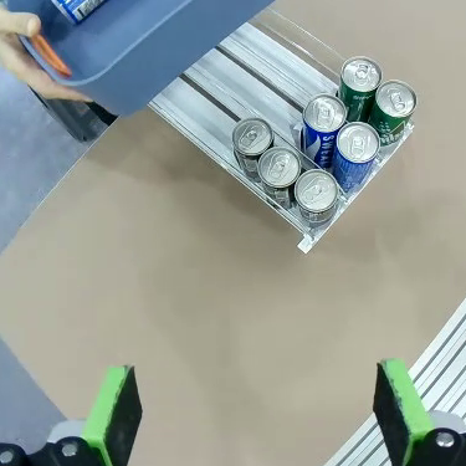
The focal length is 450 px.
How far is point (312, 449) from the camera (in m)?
0.58
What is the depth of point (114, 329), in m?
0.63
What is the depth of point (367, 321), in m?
0.60
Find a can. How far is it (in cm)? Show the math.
Pixel: (359, 141)
Edge pixels: (336, 149), (372, 164)
Size in the image = √((372 − 336)² + (164 − 149)²) = 39 px
Physical size ≈ 4.6 cm
Distance = focal length × physical size ÷ size in the image = 450 × 4.6 ÷ 39 = 53.1 cm
